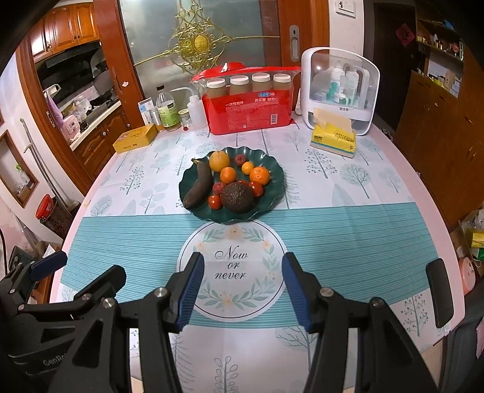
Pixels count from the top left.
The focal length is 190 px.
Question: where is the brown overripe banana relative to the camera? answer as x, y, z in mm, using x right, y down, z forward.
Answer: (-95, -47, 396)

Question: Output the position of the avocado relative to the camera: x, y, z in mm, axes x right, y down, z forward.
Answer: (-9, -20, 337)

